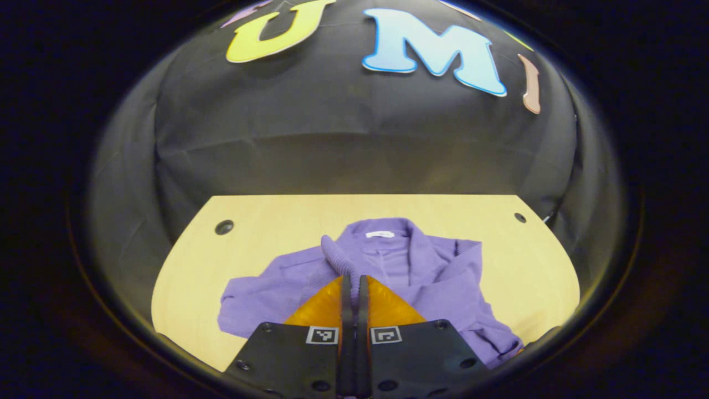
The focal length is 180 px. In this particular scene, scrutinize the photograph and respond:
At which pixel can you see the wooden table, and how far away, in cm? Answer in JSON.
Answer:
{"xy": [266, 222], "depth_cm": 37.1}

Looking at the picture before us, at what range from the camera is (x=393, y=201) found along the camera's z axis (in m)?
0.47

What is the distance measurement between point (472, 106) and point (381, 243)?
453 millimetres

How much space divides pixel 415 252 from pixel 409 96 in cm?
38.5

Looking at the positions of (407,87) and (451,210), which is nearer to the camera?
(407,87)

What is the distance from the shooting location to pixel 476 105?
31.1 centimetres

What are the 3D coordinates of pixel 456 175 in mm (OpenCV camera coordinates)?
(310, -100, 465)

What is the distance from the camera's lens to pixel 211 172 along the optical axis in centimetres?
48.0

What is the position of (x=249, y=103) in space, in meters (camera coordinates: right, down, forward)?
(-0.288, -0.318, 0.351)

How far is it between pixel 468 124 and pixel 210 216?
2.486 feet

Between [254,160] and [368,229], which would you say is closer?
[368,229]

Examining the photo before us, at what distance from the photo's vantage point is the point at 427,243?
0.954ft

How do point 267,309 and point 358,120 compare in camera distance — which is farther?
point 358,120

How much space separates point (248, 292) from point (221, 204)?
1.156 ft

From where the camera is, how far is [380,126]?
1.281 ft

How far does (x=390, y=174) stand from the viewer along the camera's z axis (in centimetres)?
47.7

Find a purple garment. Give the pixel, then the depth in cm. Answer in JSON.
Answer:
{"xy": [421, 266], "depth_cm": 25.5}

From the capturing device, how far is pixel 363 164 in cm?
45.9

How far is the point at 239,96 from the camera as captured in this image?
33.6 cm
